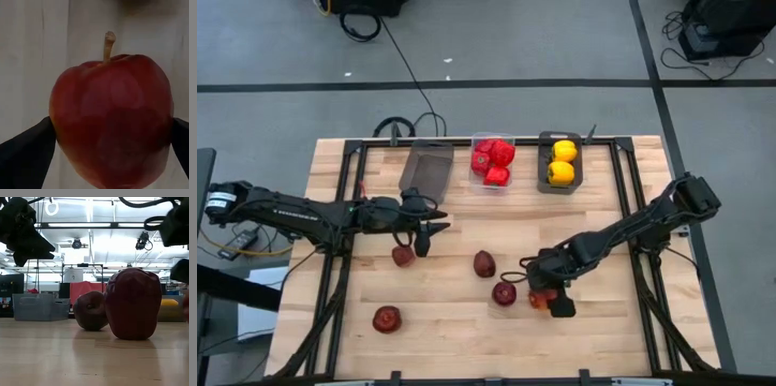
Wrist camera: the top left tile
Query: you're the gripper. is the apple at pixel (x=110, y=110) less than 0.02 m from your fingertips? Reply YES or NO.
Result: NO.
